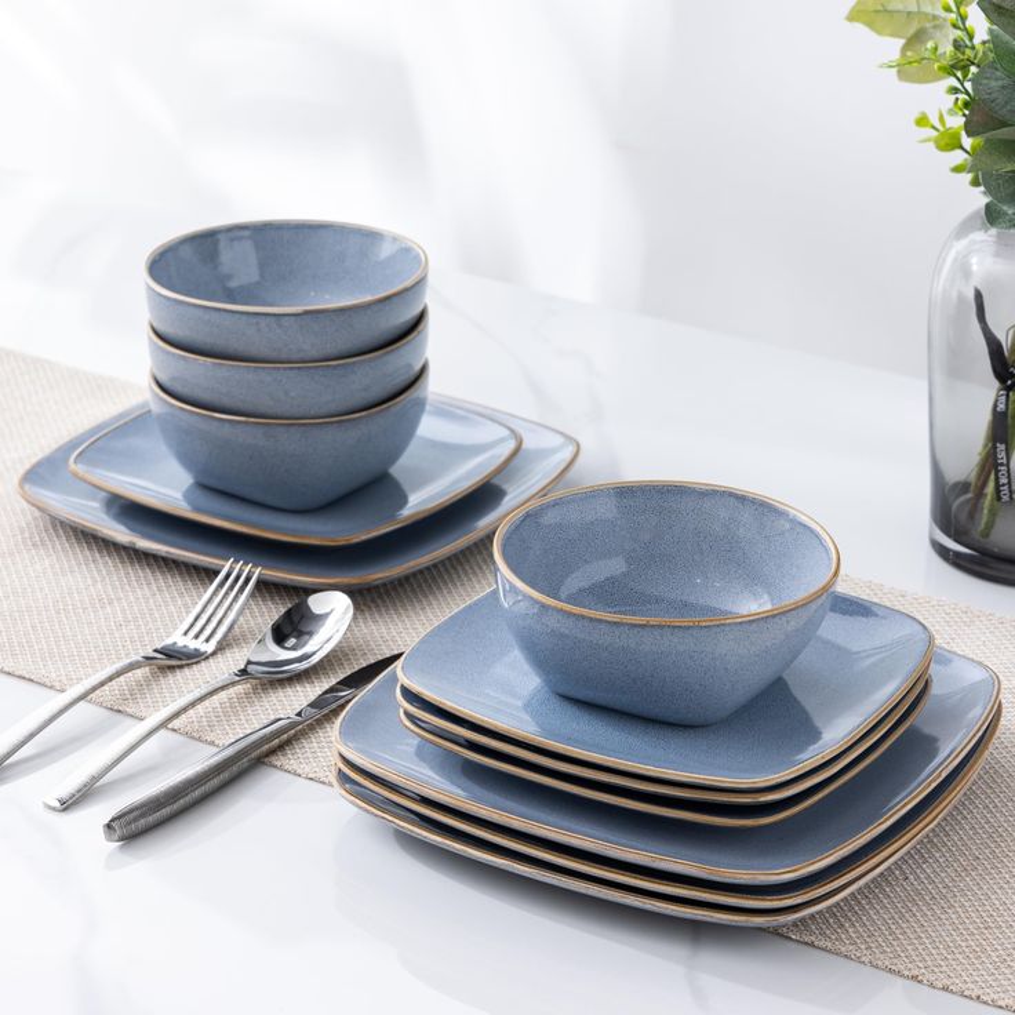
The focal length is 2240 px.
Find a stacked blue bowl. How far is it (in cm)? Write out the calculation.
Position in the image: (288, 356)
Edge pixels: (239, 494), (333, 224)
Span in the image = sqrt((333 - 239)^2 + (494 - 224)^2) = 286 px
Actual span ≈ 15.4 cm
Distance from the camera = focal length * actual span / span in the image = 2240 * 15.4 / 286 = 120.6 cm
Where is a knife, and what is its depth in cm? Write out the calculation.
Position in the image: (235, 757)
Edge pixels: (108, 837), (400, 655)
Span in the image = sqrt((400 - 108)^2 + (837 - 655)^2) = 344 px
Actual span ≈ 15.5 cm
Distance from the camera = focal length * actual span / span in the image = 2240 * 15.5 / 344 = 100.9 cm
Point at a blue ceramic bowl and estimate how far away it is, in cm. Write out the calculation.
Position in the image: (662, 593)
Edge pixels: (499, 590), (828, 599)
Span in the image = sqrt((828 - 499)^2 + (599 - 590)^2) = 329 px
Actual span ≈ 15.0 cm
Distance from the camera = focal length * actual span / span in the image = 2240 * 15.0 / 329 = 102.1 cm
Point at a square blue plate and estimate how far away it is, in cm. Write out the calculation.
Position in the image: (677, 837)
Edge pixels: (346, 760), (948, 777)
Span in the image = sqrt((948 - 346)^2 + (777 - 760)^2) = 602 px
Actual span ≈ 25.5 cm
Distance from the camera = focal length * actual span / span in the image = 2240 * 25.5 / 602 = 94.9 cm
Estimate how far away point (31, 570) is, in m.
1.208
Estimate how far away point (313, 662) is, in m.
1.105
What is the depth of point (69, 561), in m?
1.221
